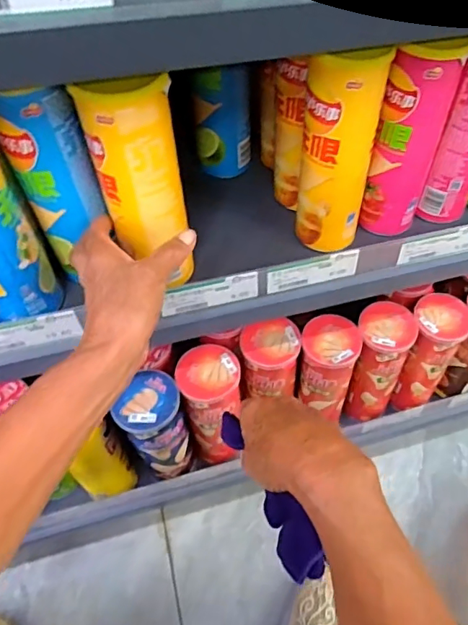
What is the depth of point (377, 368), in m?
0.648
